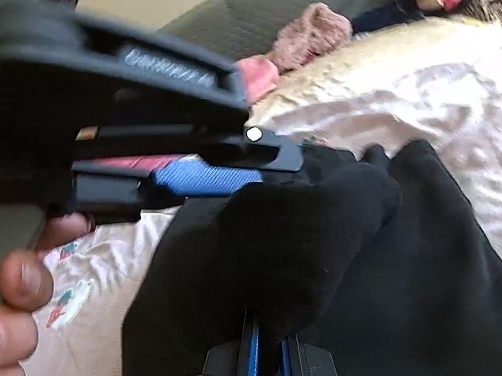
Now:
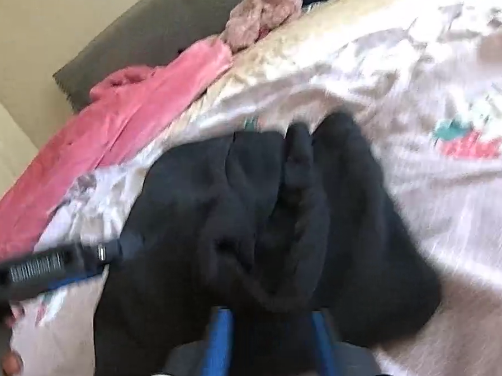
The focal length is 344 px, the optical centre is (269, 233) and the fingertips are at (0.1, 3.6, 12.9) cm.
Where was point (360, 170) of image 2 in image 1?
[452, 205]
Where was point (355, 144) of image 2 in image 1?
[440, 177]
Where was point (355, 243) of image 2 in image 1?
[454, 286]
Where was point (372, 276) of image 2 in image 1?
[475, 324]
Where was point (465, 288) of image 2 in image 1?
out of view
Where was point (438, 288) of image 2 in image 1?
out of view
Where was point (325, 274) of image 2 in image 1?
[420, 312]
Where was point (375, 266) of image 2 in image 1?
[479, 313]
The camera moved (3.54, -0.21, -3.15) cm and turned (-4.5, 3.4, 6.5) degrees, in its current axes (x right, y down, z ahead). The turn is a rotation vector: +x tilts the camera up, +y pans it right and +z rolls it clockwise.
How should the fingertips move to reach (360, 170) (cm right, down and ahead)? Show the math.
Match in image 1: (452, 205)
Lens distortion: too large to triangulate
Depth ≈ 22.6 cm
Right of the camera ≈ 6.2 cm
Down from the camera ≈ -4.4 cm
Offset = (right, down, depth) - fingertips = (6.2, -4.4, 22.6) - (0.1, 3.6, 12.9) = (6.1, -8.0, 9.7) cm
Between the fingers? no
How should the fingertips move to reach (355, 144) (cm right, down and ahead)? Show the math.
Match in image 1: (440, 177)
Lens distortion: too large to triangulate
Depth ≈ 25.1 cm
Right of the camera ≈ 6.6 cm
Down from the camera ≈ -6.8 cm
Offset = (right, down, depth) - fingertips = (6.6, -6.8, 25.1) - (0.1, 3.6, 12.9) = (6.5, -10.4, 12.2) cm
Between the fingers? no
